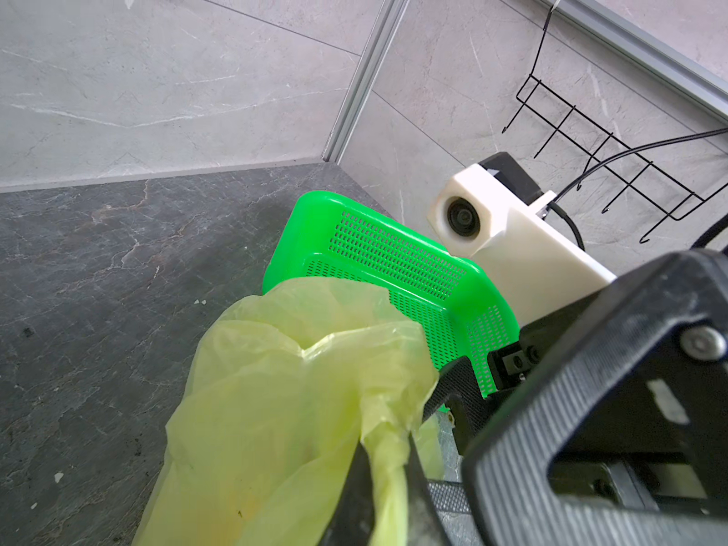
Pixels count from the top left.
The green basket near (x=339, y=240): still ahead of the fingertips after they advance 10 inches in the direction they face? Yep
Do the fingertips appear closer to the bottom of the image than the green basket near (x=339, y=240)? Yep
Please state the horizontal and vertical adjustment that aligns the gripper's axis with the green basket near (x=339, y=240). Left 3.0 inches and down 4.3 inches
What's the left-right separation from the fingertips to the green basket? Left 3.0 inches
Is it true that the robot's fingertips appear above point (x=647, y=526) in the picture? Yep
